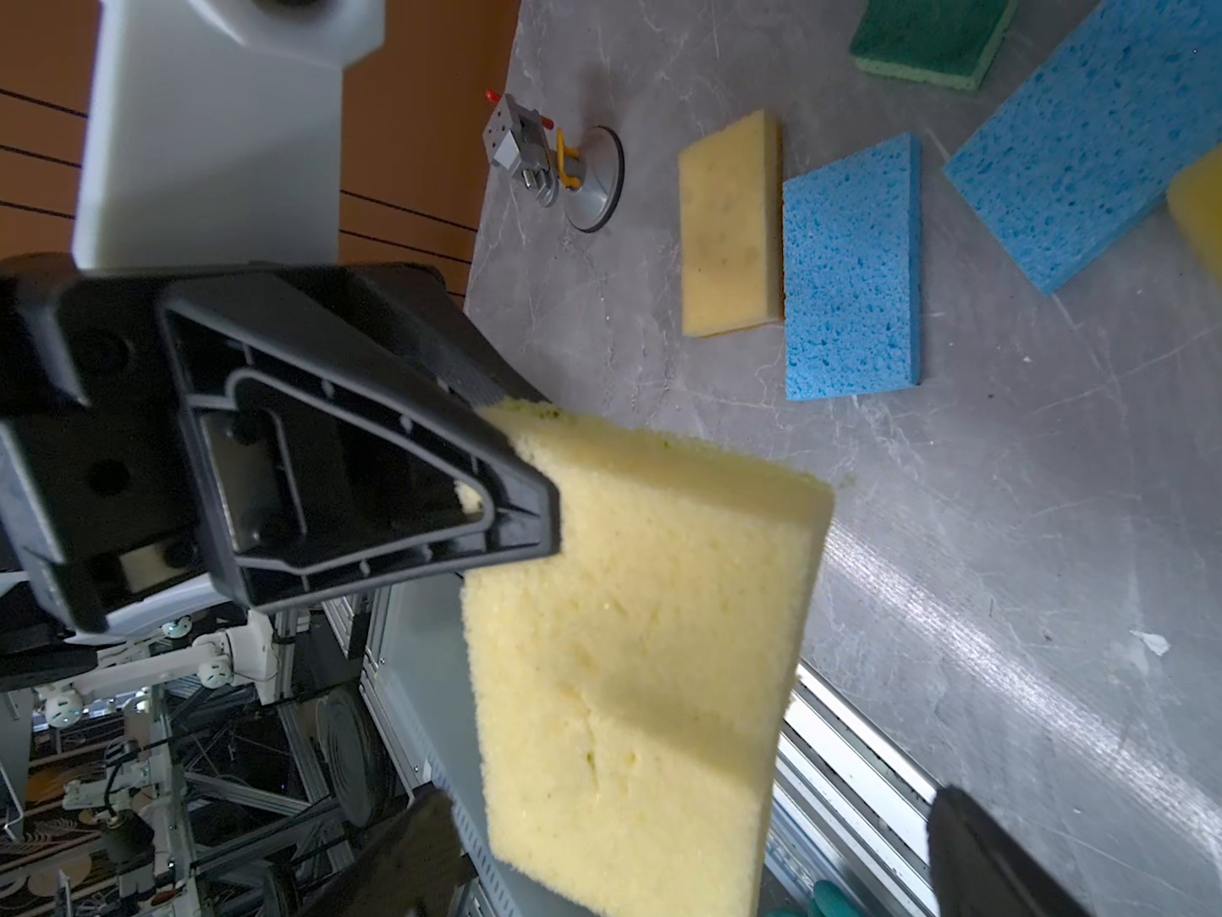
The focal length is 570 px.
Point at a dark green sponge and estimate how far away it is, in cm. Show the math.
Pixel: (926, 41)
Opposite edges: (850, 45), (1001, 45)
Apparent size = 1001 - 850 = 151 px
Physical size ≈ 7.3 cm
Distance from the camera = focal length * physical size / apparent size = 570 * 7.3 / 151 = 27.6 cm
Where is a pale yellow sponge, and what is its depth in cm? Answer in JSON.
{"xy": [644, 660], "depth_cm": 10.3}
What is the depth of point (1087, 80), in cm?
23.7
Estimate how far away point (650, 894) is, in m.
0.126
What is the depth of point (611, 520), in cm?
9.6
